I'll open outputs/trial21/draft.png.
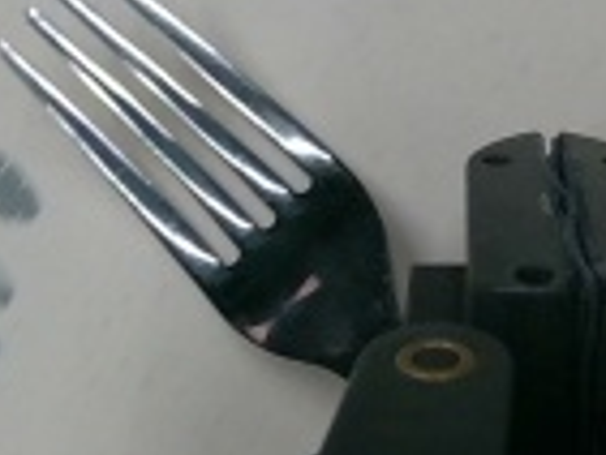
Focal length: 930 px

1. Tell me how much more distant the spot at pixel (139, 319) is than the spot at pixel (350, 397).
5.3 centimeters
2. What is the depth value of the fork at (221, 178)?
12.6 centimeters
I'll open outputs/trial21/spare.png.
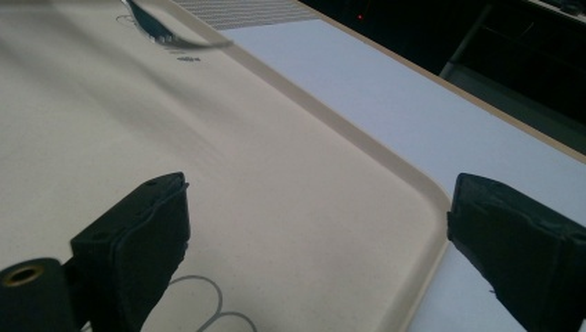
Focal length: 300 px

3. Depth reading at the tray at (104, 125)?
18.4 centimeters
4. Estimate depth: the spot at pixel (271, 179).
19.0 centimeters
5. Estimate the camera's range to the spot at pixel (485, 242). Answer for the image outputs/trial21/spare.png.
7.7 centimeters
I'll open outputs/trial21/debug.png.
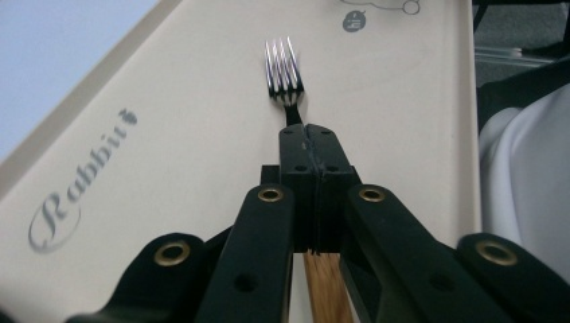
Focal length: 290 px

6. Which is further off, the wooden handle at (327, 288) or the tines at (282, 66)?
the tines
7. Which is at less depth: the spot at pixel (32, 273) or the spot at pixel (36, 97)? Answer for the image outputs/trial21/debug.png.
the spot at pixel (32, 273)
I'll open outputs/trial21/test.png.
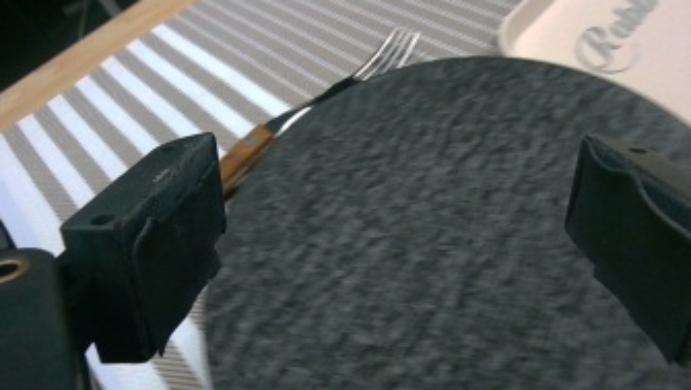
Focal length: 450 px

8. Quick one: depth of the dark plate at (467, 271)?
16.9 centimeters
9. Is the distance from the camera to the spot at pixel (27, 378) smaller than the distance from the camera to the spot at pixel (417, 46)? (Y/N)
Y
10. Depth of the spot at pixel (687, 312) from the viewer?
7.0 centimeters
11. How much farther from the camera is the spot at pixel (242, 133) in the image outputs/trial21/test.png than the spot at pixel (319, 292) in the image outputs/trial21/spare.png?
11.2 centimeters
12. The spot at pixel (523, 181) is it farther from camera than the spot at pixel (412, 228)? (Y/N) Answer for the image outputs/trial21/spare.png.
Y
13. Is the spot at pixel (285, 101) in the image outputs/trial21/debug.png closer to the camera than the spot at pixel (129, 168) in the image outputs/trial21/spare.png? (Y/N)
N
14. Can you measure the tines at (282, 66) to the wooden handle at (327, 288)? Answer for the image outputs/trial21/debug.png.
16.0 centimeters
